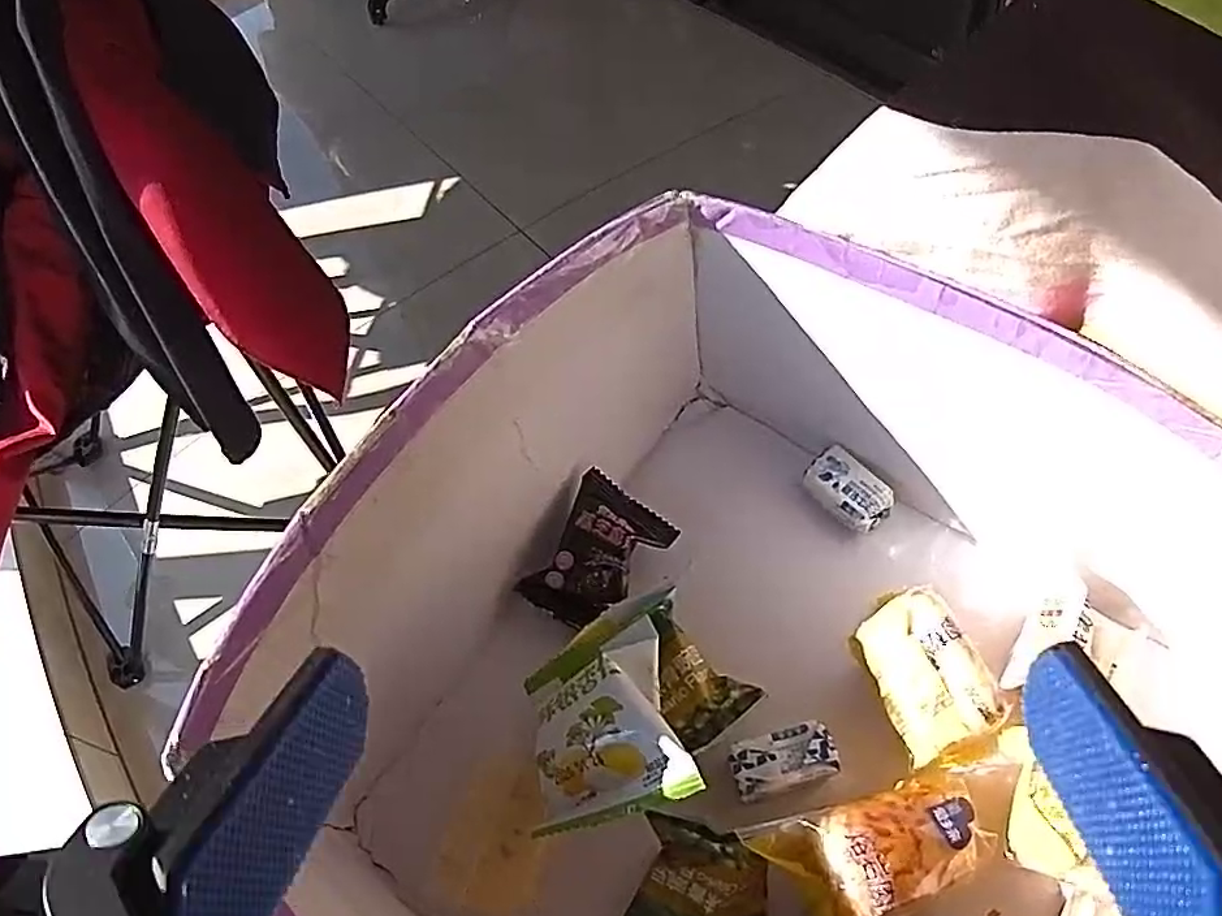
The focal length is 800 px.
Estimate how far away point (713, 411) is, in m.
0.346
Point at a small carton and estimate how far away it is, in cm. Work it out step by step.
Position in the image: (849, 487)
Opposite edges: (814, 459), (881, 521)
Span in the image = sqrt((881 - 814)^2 + (521 - 459)^2) = 91 px
Actual span ≈ 3.6 cm
Distance from the camera = focal length * actual span / span in the image = 800 * 3.6 / 91 = 31.6 cm
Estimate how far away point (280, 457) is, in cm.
85.9
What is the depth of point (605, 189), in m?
1.123
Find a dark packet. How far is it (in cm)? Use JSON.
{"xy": [601, 548], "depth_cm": 28.9}
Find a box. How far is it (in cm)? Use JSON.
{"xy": [495, 344], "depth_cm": 23.8}
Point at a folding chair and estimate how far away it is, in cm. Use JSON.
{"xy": [158, 514], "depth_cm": 59.5}
